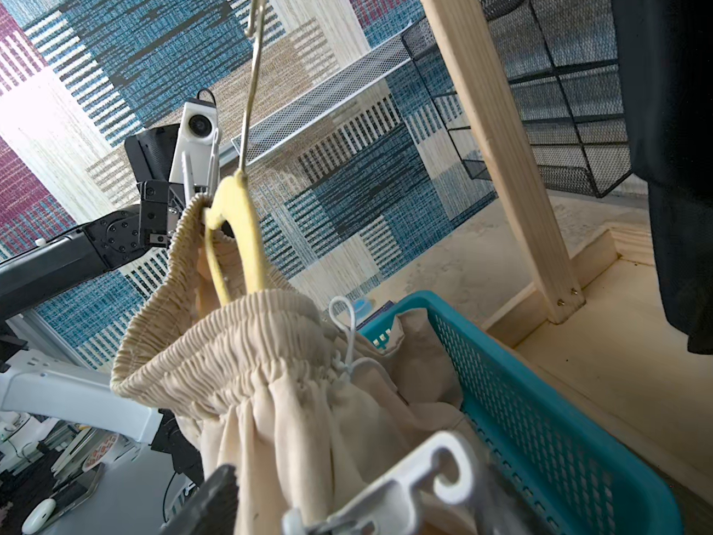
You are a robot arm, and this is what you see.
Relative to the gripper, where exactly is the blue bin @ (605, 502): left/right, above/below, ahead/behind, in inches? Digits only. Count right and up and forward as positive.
6.5, -6.0, 3.8
